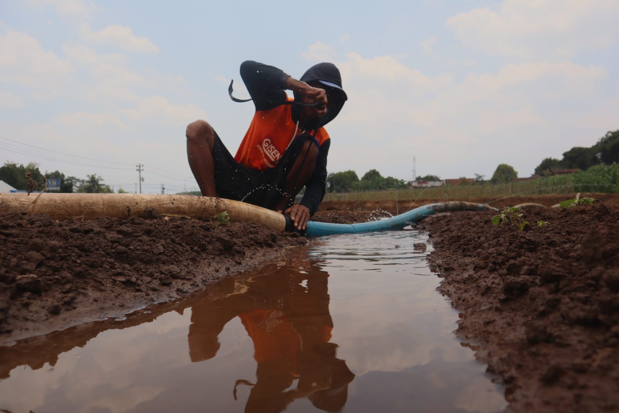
Judging from the image, the black hoodie is about 0.7m long.
The physical width of the black shorts comes out to 0.4m.
Depth-wise, of the blue flexible hose at (392, 221) and the black shorts, the nearer is the black shorts.
The camera is separated from the orange jersey by 2.2m.
The real width of the black hoodie is roughly 0.4m.
